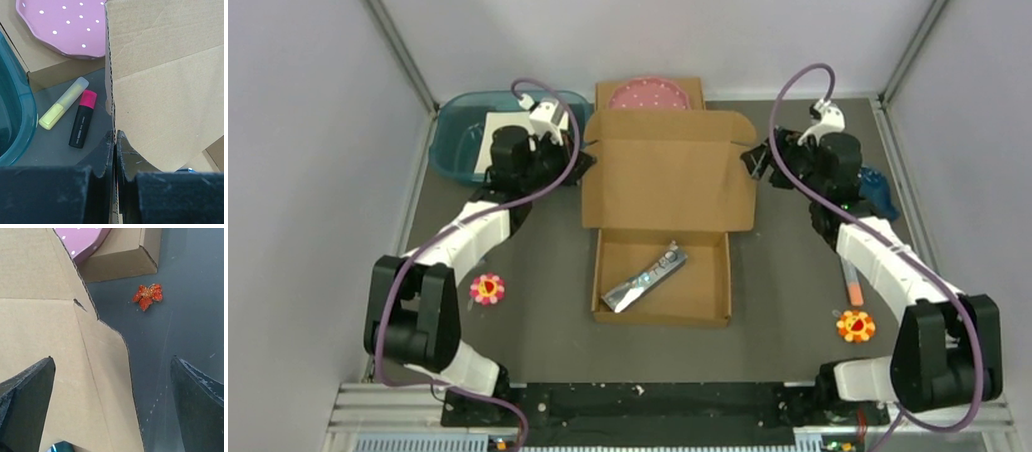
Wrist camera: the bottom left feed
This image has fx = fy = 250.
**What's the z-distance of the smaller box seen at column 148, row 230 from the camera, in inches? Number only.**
13.3

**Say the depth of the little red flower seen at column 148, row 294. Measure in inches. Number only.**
14.3

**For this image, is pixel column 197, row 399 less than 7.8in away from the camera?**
yes

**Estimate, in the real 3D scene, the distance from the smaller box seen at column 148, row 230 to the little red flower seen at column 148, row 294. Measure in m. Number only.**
0.088

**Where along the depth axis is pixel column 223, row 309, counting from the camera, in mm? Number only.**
311

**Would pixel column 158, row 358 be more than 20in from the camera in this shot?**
no

